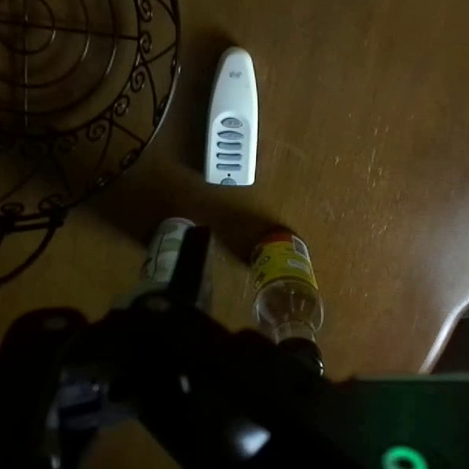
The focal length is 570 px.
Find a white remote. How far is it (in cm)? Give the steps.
Position in the image: (232, 121)
Edges: (229, 185), (238, 47)
Span in pixels = sqrt((238 - 229)**2 + (185 - 47)**2) = 138 px
Real span ~ 13.2 cm
Distance = focal length * real span / span in pixels = 570 * 13.2 / 138 = 54.5 cm
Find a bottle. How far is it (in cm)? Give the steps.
Position in the image: (288, 301)
Edges: (255, 305), (321, 300)
Span in pixels = sqrt((321 - 255)**2 + (305 - 300)**2) = 66 px
Real span ~ 5.7 cm
Distance = focal length * real span / span in pixels = 570 * 5.7 / 66 = 49.2 cm
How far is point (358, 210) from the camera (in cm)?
59.9
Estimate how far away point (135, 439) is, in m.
0.691
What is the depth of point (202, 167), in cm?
57.8
